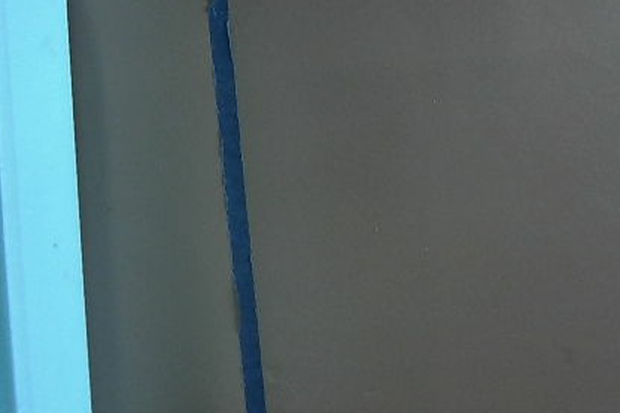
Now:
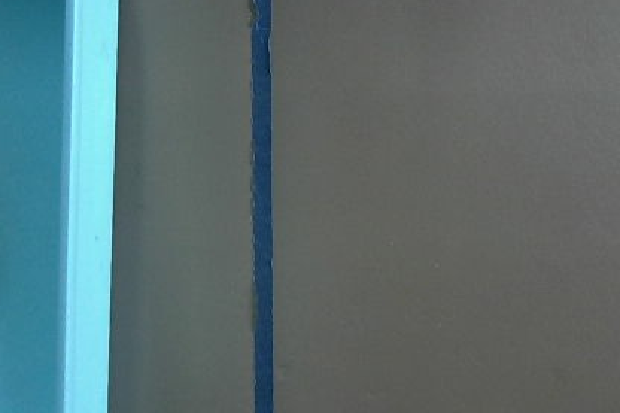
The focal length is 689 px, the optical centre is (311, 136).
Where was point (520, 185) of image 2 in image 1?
[509, 157]
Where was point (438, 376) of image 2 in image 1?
[438, 366]
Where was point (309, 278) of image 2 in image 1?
[291, 272]
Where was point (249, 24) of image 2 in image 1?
[205, 9]
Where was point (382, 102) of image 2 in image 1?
[353, 79]
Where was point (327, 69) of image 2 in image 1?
[291, 49]
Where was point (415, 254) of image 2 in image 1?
[402, 238]
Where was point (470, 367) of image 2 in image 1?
[471, 355]
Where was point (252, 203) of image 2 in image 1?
[225, 198]
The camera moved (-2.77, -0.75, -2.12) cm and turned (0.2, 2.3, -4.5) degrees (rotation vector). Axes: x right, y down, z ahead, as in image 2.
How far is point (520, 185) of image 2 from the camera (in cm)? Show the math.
Match in image 1: (509, 157)
Lens distortion: small
With the camera's turn undone = (509, 157) rotated by (-0.2, -2.3, 4.5) degrees = (477, 173)
Parallax in x = 477 − 520 = -43 px
Pixels from centre = 477 − 311 = 166 px
Depth = (focal length × move right − pixels from centre × move ahead) / parallax = (689 × (-2.77) − 166 × (-2.12)) / (-43) = (-1908.53 − (-351.92)) / (-43) = -1556.61 / (-43) = 36.2 cm
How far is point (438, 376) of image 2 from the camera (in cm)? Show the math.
Match in image 1: (438, 366)
Lens distortion: small
With the camera's turn undone = (438, 366) rotated by (-0.2, -2.3, 4.5) degrees = (391, 375)
Parallax in x = 391 − 438 = -47 px
Pixels from centre = 391 − 311 = 80 px
Depth = (focal length × move right − pixels from centre × move ahead) / parallax = (689 × (-2.77) − 80 × (-2.12)) / (-47) = (-1908.53 − (-169.6)) / (-47) = -1738.93 / (-47) = 37.0 cm
